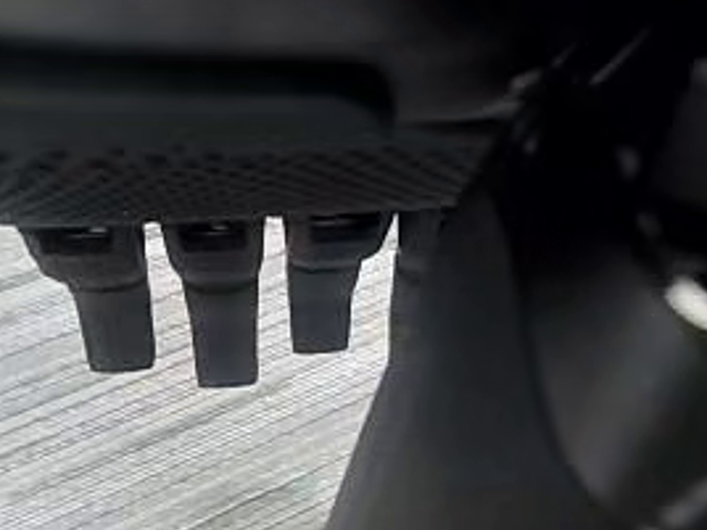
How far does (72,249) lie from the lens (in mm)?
127

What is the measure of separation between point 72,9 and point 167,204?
0.036m

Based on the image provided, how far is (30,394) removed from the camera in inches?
22.12

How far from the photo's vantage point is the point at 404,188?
0.088m

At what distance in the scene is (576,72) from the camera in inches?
2.60

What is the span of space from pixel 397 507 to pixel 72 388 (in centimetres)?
54.3

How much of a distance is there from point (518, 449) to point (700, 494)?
0.039 feet

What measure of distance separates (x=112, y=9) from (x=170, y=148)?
1.9 cm

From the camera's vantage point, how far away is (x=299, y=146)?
7.4 centimetres

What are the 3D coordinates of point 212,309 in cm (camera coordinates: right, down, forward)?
(-2.8, 0.9, 15.4)

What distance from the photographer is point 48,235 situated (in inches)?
4.72

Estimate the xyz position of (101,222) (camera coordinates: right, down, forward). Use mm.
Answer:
(-31, -5, 97)

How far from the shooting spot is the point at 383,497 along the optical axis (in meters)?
0.073

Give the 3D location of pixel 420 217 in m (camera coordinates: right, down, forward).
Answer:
(0.009, -0.006, 0.107)

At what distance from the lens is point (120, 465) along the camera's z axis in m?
0.558

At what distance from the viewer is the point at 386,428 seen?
0.246ft
